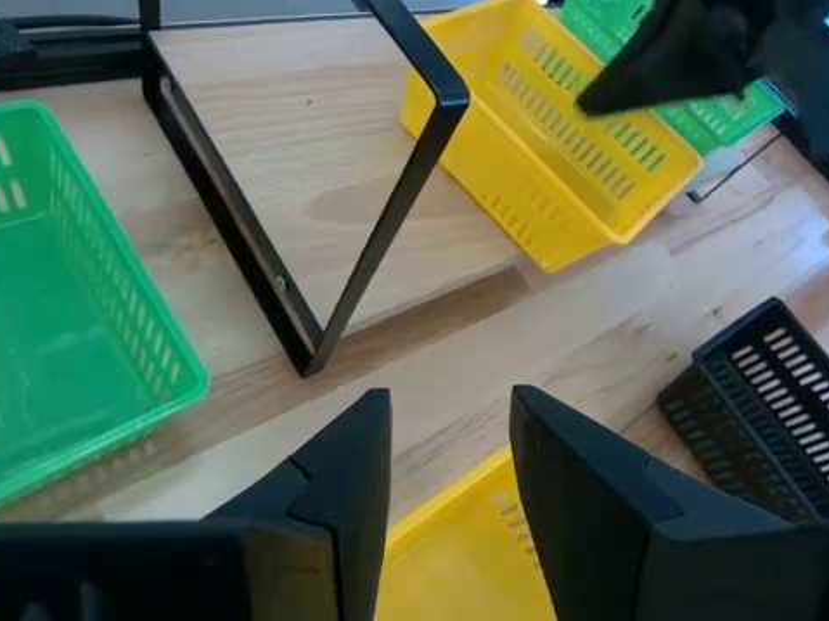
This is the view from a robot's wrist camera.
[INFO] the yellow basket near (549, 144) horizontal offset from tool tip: right by 9 centimetres
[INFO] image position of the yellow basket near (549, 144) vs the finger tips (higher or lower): higher
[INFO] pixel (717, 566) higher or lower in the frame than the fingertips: lower
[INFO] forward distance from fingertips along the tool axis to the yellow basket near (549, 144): 30 centimetres
